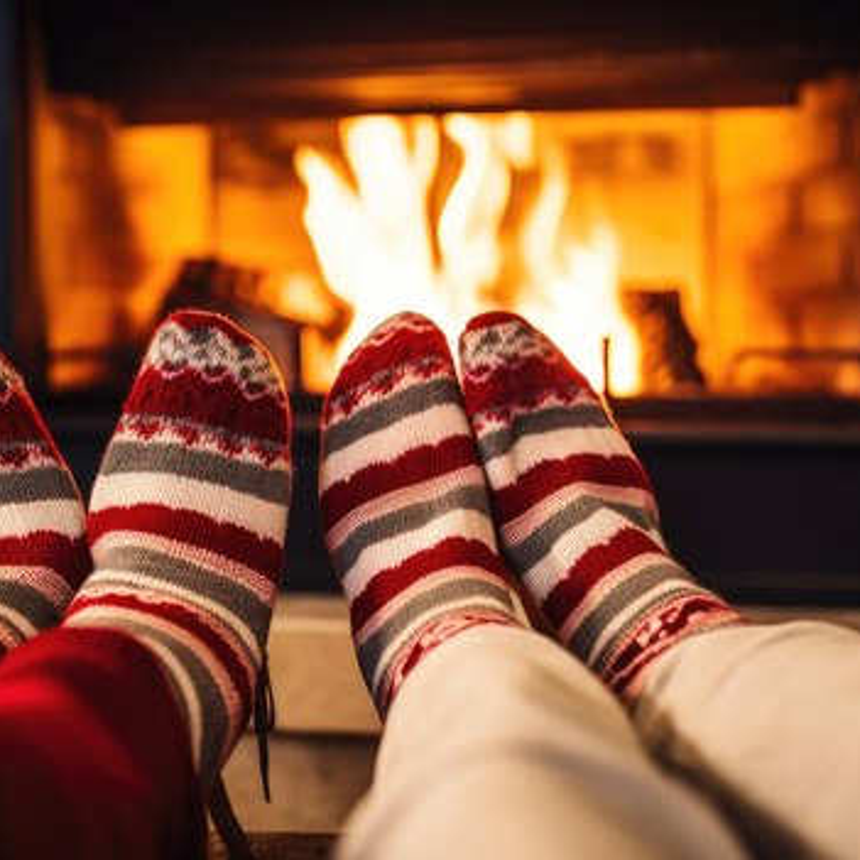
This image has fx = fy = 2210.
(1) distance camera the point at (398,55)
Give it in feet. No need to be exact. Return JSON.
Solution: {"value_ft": 5}
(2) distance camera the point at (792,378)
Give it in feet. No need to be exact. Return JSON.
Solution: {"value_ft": 5}
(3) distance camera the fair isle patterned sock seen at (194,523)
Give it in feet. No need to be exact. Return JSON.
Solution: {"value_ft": 4}
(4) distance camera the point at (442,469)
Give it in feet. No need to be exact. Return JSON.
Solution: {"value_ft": 4}
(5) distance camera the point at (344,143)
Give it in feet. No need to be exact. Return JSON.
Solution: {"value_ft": 5}
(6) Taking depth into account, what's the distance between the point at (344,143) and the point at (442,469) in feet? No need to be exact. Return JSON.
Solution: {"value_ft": 1}
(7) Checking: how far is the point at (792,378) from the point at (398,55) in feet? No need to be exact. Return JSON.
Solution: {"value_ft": 1}
